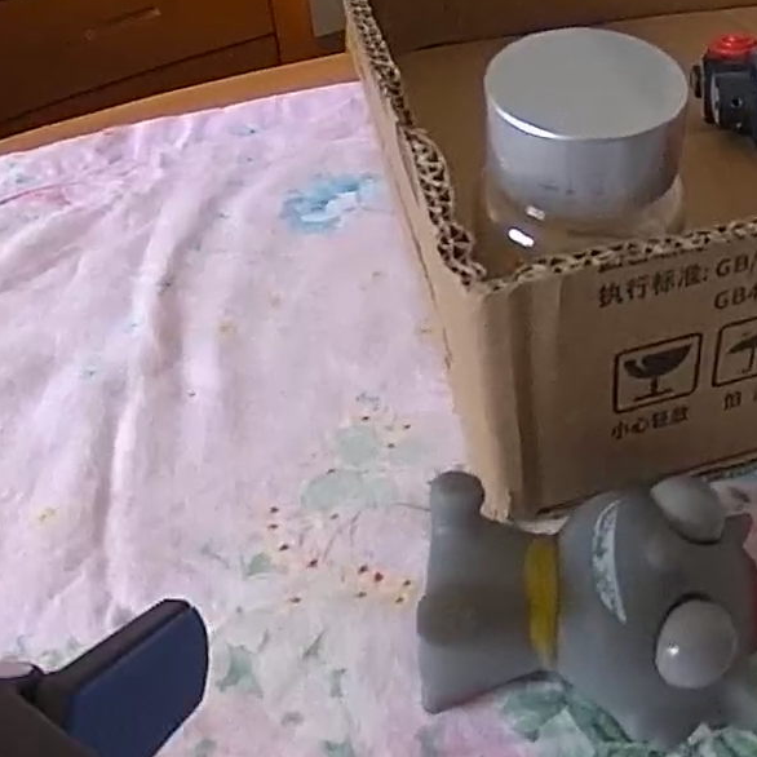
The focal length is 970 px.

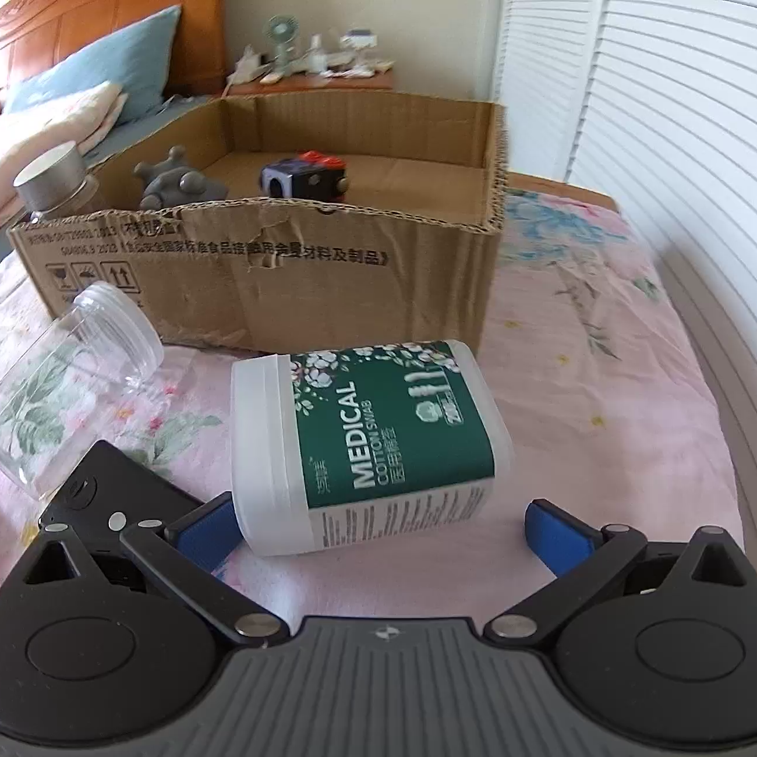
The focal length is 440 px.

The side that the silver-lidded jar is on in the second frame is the left.
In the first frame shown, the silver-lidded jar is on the right.
